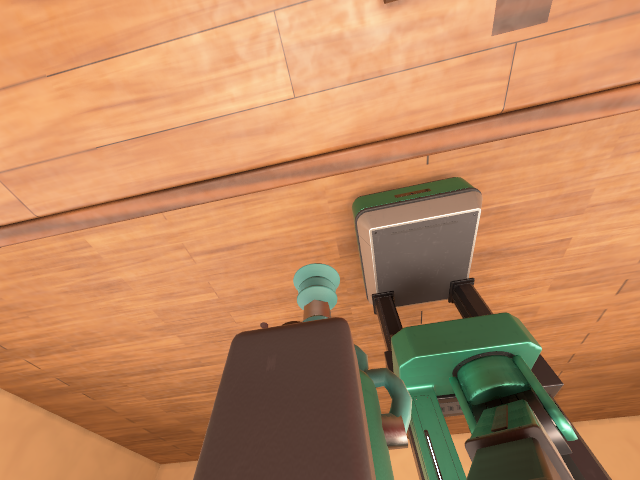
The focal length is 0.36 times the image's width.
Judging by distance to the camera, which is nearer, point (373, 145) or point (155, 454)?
point (373, 145)

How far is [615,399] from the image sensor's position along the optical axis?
251.2 centimetres

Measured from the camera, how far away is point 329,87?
1.705ft

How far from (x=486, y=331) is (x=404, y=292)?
508 mm

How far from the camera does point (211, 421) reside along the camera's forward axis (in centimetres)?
5.1

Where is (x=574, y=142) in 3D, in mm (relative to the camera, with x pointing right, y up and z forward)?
(1031, 395, 1013)

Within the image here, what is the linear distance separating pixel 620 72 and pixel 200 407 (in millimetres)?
3203

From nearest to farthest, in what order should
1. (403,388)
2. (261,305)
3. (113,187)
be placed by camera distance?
(403,388)
(113,187)
(261,305)

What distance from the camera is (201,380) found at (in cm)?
207.0

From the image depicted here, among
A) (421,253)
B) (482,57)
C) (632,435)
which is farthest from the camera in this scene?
(632,435)

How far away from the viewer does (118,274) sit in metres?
1.365

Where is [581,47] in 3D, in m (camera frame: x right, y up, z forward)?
(0.514, 0.378, 0.491)

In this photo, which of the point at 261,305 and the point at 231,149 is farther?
the point at 261,305

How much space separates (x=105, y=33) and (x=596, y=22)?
0.915m

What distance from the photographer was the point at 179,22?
454 mm

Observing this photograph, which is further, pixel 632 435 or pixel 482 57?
pixel 632 435

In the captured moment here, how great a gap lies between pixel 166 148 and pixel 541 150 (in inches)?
53.29

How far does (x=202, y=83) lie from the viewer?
51.0 cm

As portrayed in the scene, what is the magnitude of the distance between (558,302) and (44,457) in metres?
4.338

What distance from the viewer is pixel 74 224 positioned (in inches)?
27.34

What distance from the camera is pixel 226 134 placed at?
0.568 meters

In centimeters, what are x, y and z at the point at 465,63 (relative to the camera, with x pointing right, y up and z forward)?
(29.2, 35.4, 50.2)

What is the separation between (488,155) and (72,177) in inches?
54.59
